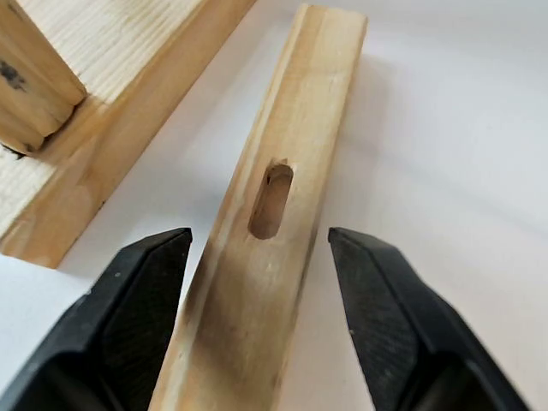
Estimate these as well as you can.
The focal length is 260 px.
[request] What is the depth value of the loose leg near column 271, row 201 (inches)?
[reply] 4.4 inches
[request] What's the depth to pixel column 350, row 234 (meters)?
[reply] 0.086 meters
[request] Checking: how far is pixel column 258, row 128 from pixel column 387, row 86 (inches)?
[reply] 3.8 inches
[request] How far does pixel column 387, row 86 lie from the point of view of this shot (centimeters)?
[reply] 15.8 centimeters
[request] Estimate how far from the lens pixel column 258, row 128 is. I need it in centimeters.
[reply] 11.6 centimeters
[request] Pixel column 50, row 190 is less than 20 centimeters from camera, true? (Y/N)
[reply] Y
